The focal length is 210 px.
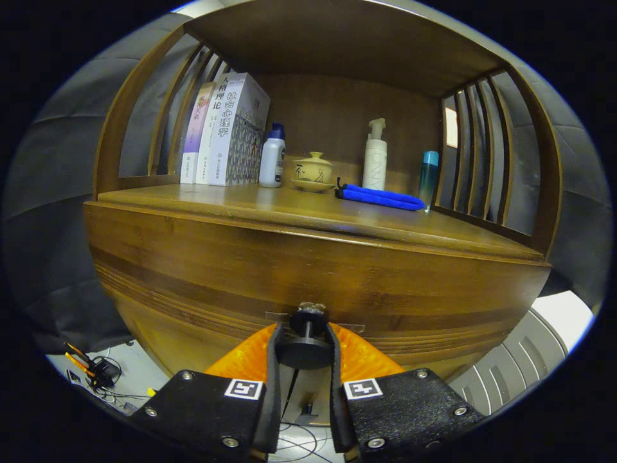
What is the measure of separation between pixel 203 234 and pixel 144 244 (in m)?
0.071

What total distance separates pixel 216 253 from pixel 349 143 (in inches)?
16.73

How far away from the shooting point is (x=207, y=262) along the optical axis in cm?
14.0

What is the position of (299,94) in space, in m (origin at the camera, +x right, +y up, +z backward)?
(-0.020, 0.386, -0.412)

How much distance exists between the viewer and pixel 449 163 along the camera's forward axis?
1.236 ft

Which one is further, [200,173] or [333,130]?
[333,130]

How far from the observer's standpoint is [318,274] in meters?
0.137

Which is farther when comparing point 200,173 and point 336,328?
point 200,173

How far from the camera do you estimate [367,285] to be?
5.36 inches

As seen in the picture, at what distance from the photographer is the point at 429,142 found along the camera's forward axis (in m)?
0.419

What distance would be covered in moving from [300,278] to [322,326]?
0.043m

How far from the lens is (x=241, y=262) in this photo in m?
0.138

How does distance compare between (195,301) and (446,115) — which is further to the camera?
(446,115)

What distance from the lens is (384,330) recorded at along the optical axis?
0.144 m

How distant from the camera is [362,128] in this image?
0.428 meters

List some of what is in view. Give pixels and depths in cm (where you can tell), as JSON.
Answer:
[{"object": "wooden countertop", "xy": [246, 202]}, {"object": "small white bottle", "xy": [272, 159], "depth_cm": 34.8}, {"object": "tall white pump bottle", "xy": [375, 157], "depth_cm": 36.8}, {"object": "folded blue cloth", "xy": [381, 196], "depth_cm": 31.7}, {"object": "lidded tea bowl", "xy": [313, 171], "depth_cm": 34.8}, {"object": "dark round knob", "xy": [305, 350], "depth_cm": 10.7}]

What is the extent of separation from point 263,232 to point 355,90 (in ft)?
1.653

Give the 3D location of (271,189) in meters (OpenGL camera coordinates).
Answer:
(-0.060, 0.079, -0.334)
